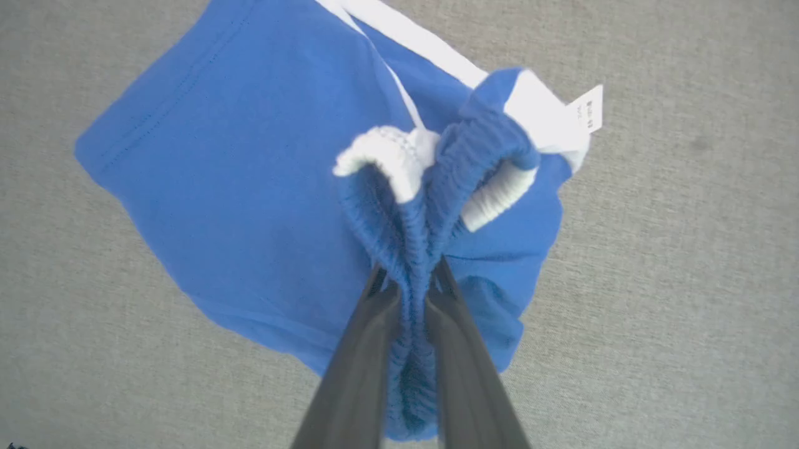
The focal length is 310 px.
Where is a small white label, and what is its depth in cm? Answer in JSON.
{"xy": [590, 109], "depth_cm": 15.6}
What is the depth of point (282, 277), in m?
0.152
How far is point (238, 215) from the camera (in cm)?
15.4
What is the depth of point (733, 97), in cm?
15.5
